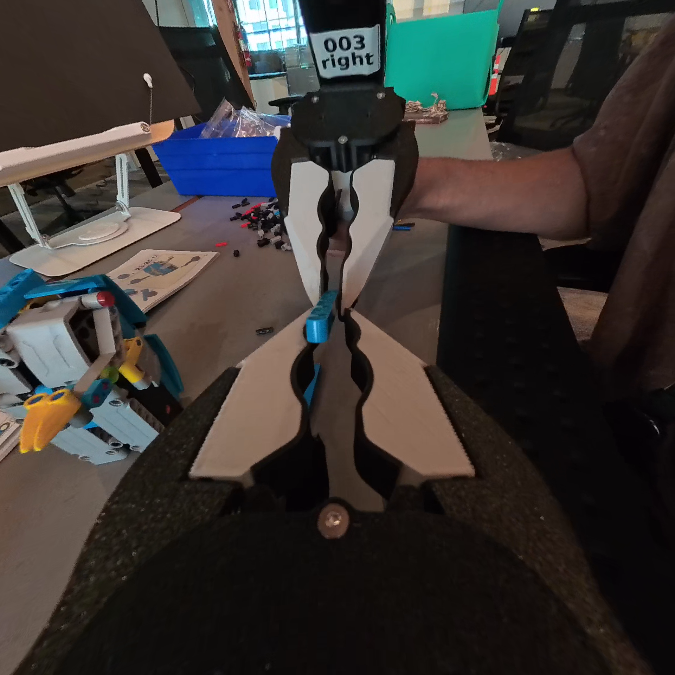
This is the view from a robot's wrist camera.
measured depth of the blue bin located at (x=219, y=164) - 54 centimetres.
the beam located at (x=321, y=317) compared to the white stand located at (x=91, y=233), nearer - The beam.
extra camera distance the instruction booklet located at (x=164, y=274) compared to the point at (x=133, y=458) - 17 centimetres.
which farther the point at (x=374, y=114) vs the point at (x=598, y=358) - The point at (x=598, y=358).
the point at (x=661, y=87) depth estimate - 21 centimetres.
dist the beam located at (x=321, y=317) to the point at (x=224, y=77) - 198 centimetres.
